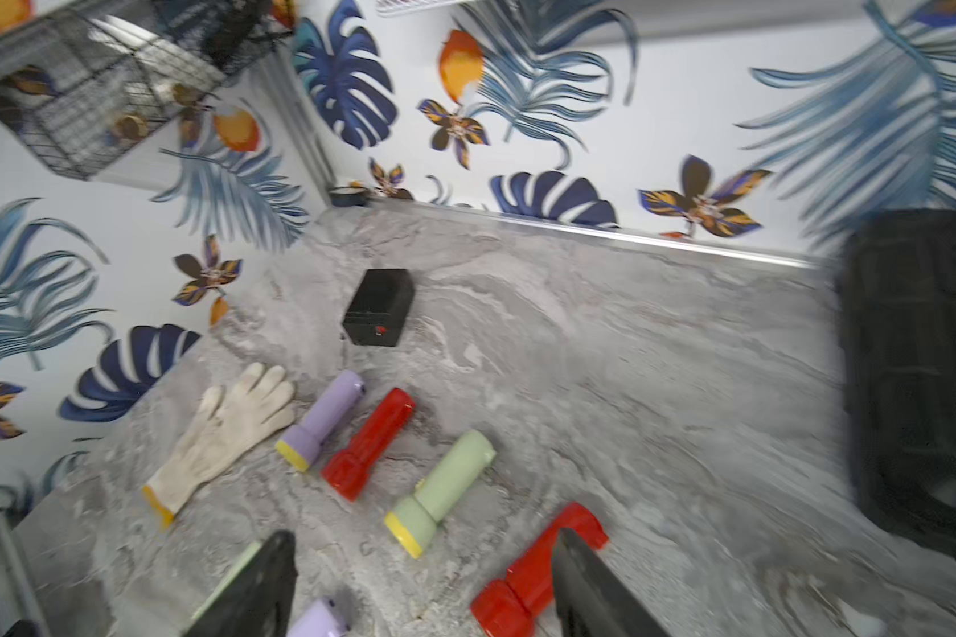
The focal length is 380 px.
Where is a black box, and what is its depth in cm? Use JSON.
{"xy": [379, 307], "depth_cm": 51.2}
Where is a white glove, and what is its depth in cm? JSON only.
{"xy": [227, 428], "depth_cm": 51.6}
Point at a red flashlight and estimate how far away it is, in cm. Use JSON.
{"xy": [345, 473], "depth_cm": 39.4}
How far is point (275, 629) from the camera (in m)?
0.084
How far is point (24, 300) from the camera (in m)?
0.531
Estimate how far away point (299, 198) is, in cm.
82.2
